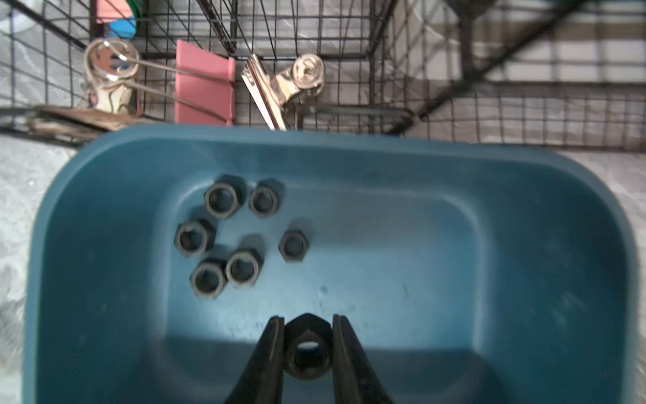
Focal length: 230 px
> Distance of the storage box near (524, 245) from the lens? In cm, please. Return JSON.
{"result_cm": 13.7}
> For the log: distance between the storage box near (524, 245) and the spot at (385, 386)? In cm, please. Return JSON.
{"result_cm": 12.4}
> Can you tell me which is farther away, the spot at (521, 219) or the spot at (310, 51)? Return JSON.
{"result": "spot at (310, 51)"}
